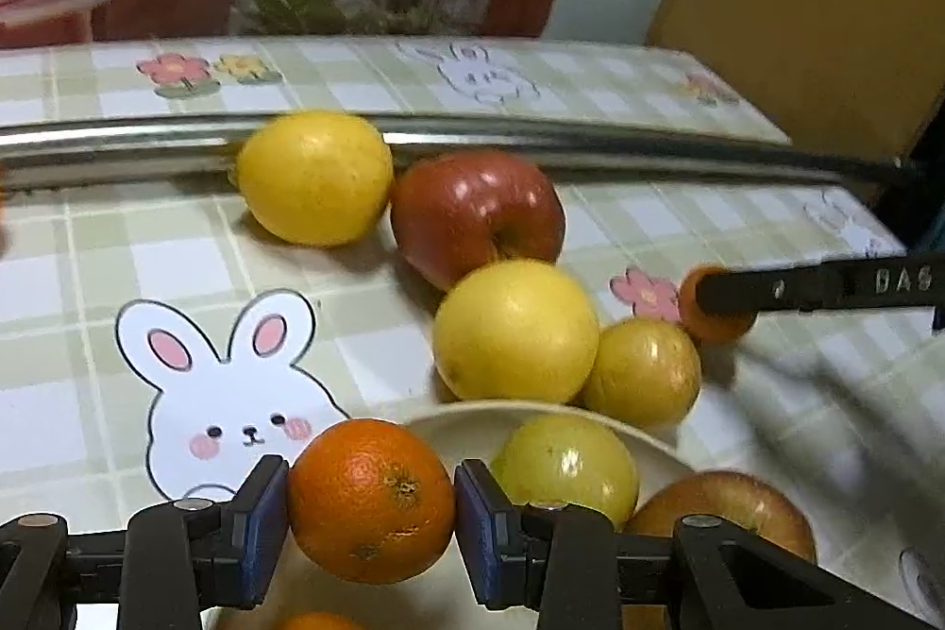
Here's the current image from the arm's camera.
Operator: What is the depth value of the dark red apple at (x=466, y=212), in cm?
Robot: Around 25.1 cm.
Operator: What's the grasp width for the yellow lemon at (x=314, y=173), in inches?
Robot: 2.4 in
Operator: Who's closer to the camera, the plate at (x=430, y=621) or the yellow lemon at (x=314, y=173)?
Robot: The plate is in front.
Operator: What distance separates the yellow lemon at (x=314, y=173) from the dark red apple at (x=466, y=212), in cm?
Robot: Close to 5.8 cm.
